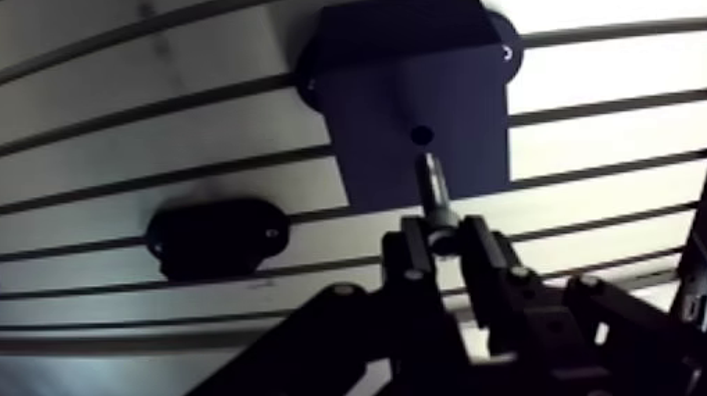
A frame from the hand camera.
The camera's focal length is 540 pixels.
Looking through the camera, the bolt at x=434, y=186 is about 7.5 inches away.
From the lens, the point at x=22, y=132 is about 11.7 inches away.
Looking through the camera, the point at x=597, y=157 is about 12.3 inches away.
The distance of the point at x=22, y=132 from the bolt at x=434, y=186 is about 10.6 inches.
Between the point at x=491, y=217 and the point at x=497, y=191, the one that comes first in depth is the point at x=497, y=191.
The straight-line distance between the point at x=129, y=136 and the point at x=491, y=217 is 9.3 inches.
